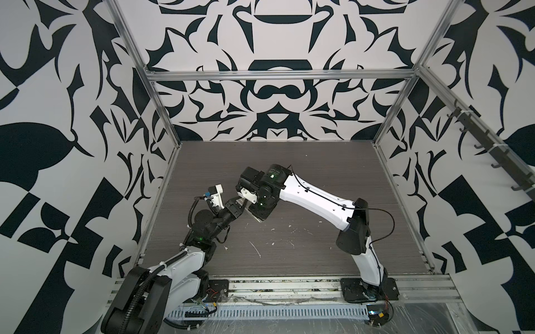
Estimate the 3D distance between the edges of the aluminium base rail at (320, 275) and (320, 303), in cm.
8.7
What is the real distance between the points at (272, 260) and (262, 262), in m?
0.04
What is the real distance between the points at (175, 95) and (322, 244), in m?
0.96
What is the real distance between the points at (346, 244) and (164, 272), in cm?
42.9
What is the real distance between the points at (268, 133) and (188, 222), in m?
0.74
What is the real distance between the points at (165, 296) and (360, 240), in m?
0.45
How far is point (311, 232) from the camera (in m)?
0.89
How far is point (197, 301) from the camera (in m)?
0.68
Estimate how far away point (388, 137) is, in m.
1.18
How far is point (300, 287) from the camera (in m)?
0.77
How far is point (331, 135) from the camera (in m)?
1.25
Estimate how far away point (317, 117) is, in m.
1.15
